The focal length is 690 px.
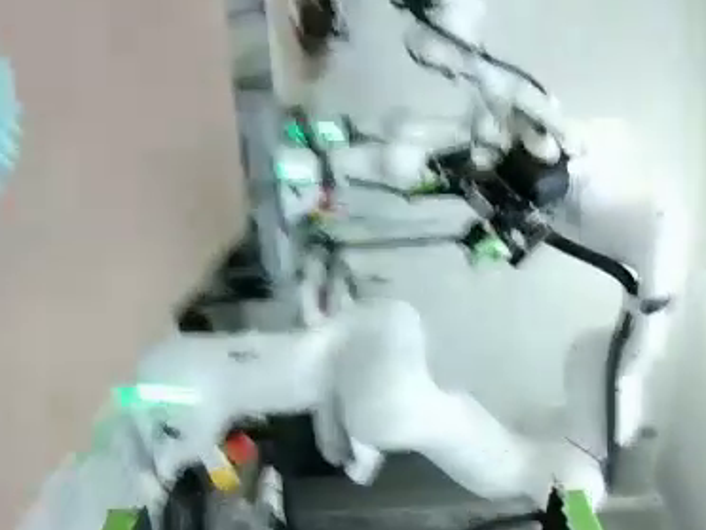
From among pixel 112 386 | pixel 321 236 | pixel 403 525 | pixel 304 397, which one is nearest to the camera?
pixel 112 386

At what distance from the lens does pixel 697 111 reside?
3.240 m

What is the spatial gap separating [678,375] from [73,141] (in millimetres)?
3841

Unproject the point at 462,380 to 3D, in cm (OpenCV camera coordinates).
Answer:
(64.7, 67.8, 400.5)

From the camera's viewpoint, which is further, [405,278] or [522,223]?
[405,278]

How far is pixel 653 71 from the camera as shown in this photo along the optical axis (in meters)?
3.211

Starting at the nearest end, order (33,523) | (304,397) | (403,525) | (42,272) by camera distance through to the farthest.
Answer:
(42,272) < (33,523) < (304,397) < (403,525)

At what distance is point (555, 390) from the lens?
3941 mm

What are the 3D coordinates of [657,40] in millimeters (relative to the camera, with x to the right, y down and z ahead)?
(1529, -1166, 3158)

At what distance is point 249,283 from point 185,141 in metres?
1.345

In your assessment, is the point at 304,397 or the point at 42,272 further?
the point at 304,397

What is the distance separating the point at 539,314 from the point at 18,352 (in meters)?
3.604

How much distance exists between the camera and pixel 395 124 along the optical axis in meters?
2.691

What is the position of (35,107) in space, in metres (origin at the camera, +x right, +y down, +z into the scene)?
(-0.225, -0.117, 0.450)

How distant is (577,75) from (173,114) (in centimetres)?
298.2

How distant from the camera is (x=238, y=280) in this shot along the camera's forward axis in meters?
2.084

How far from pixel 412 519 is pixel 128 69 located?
3350mm

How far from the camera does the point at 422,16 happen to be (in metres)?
1.871

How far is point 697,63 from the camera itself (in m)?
3.156

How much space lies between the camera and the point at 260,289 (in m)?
2.084

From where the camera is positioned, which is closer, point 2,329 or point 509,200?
point 2,329

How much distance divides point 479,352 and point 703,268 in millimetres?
1360

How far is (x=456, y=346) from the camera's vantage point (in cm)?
391.8
